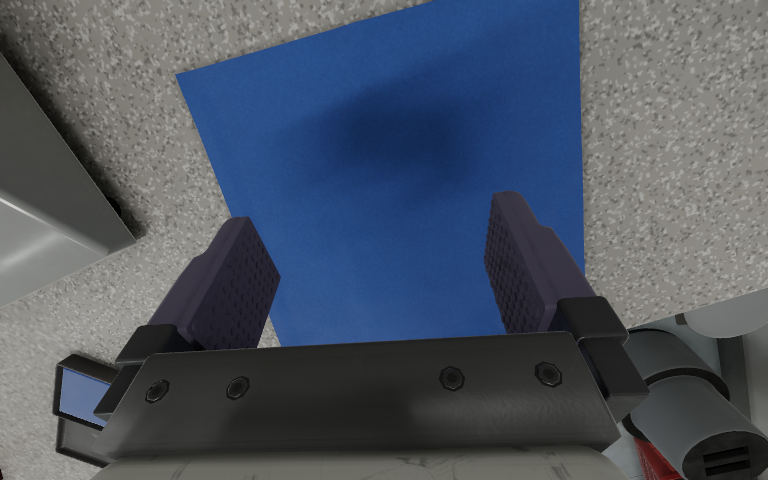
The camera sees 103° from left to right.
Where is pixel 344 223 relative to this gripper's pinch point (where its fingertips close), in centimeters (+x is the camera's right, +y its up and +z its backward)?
(-2.6, 1.3, -10.8)

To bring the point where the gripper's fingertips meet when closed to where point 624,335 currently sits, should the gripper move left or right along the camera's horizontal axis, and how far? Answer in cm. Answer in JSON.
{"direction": "right", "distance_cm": 5.7}

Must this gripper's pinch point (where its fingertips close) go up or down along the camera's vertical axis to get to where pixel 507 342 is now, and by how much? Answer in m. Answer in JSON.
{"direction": "down", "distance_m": 0.021}

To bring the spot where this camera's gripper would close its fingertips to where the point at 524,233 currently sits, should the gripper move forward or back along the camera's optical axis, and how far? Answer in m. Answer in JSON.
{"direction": "back", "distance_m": 0.036}

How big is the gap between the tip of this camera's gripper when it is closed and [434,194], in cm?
11.1

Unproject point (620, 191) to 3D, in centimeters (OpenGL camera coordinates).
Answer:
(17.2, 3.5, -22.3)

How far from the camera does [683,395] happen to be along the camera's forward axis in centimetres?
104.0

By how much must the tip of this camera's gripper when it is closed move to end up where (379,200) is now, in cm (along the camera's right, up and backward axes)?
(0.1, 3.0, -10.1)

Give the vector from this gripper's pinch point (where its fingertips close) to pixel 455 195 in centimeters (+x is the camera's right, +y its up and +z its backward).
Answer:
(5.8, 3.3, -9.6)

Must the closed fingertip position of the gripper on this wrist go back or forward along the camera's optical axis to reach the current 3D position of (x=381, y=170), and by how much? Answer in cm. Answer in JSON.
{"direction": "forward", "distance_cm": 9.4}

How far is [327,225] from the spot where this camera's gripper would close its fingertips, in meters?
0.117

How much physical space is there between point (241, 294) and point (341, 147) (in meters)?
0.140

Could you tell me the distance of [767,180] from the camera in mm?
215

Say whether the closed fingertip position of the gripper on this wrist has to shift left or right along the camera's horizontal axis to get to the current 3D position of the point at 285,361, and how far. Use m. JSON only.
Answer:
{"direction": "left", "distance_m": 0.017}

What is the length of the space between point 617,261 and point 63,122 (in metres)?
0.438

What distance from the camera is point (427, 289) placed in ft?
0.833

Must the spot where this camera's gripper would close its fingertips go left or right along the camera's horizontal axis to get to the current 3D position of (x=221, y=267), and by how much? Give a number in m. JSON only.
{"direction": "left", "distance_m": 0.050}

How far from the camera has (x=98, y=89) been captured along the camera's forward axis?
0.222 metres

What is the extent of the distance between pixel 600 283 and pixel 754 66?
0.165 metres

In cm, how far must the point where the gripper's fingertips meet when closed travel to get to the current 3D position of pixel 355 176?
10.8
